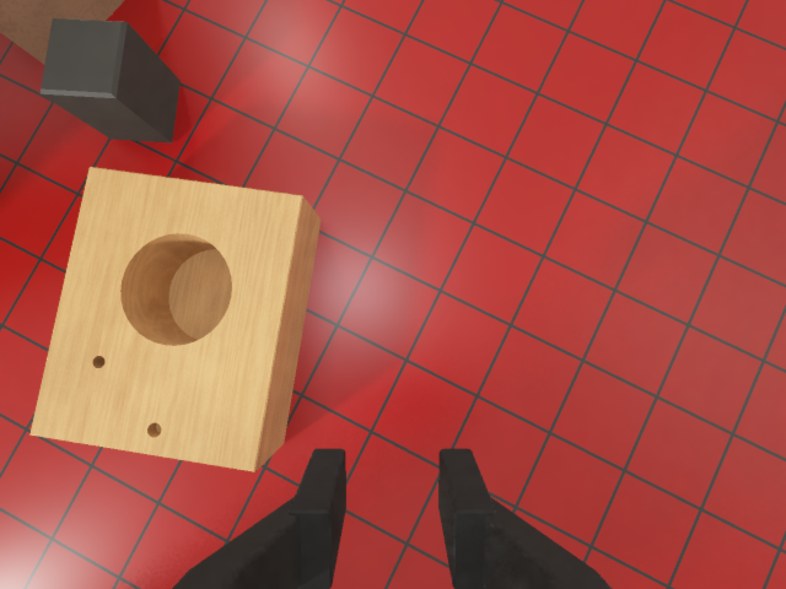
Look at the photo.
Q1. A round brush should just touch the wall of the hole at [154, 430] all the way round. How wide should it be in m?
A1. Around 0.005 m

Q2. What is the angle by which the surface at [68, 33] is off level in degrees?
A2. Around 0°

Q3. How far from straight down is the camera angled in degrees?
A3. Around 5°

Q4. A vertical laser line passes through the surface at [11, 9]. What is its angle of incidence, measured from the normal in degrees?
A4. Around 90°

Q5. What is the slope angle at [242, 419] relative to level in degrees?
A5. Around 0°

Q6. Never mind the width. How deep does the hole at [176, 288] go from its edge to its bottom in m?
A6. Around 0.030 m

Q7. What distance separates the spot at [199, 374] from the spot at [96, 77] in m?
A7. Around 0.126 m

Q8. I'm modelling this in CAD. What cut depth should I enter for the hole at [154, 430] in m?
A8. Around 0.005 m

